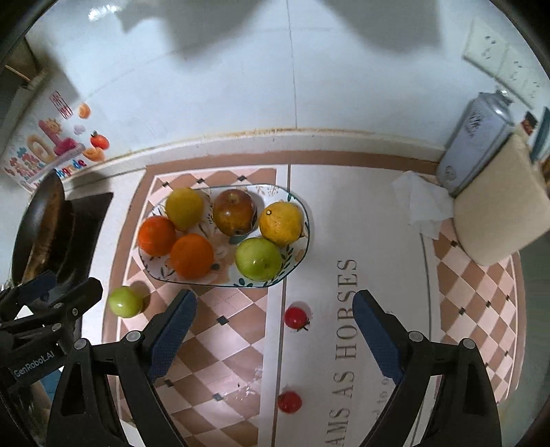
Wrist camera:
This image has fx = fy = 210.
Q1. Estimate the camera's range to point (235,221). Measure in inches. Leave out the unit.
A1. 10.6

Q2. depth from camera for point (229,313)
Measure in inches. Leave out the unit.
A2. 10.8

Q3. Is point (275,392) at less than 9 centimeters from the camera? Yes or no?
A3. no

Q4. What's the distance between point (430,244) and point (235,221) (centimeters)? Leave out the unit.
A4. 30.5

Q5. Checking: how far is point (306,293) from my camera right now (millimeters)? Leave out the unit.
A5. 275

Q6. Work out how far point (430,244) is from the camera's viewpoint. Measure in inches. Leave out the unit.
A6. 10.9

